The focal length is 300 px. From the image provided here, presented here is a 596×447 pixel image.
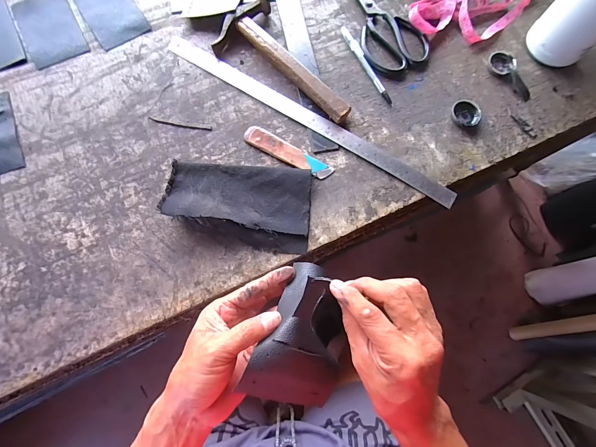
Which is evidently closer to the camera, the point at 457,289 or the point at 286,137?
the point at 286,137

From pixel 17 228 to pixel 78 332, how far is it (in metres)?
0.162

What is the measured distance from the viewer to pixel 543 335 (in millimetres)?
1118

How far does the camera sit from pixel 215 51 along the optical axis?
0.455 meters

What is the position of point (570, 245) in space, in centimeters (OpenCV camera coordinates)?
(111.4, 8.9, 121.2)

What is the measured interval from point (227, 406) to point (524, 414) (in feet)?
4.411

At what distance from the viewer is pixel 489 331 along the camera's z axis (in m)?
1.143

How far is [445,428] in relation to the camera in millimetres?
251

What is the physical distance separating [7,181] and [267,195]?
0.349 metres

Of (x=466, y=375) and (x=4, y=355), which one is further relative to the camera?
(x=466, y=375)

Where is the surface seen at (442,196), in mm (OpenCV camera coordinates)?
(197, -37, 406)

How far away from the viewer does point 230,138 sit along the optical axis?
42.2 cm

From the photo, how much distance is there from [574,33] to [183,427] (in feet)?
2.207

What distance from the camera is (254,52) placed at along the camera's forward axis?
46.1 cm

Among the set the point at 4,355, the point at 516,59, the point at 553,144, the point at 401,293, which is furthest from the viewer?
the point at 553,144

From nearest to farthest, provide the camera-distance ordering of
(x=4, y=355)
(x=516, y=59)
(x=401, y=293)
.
(x=401, y=293)
(x=4, y=355)
(x=516, y=59)

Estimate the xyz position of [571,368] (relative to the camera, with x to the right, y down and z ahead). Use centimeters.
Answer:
(96.3, 51.2, 104.3)

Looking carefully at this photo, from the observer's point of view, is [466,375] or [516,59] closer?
[516,59]

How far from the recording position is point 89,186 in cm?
39.9

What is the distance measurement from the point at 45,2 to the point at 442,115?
2.158 feet

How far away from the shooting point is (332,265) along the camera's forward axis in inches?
44.22

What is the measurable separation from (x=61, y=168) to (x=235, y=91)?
0.866ft

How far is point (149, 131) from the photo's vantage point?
42.3 cm
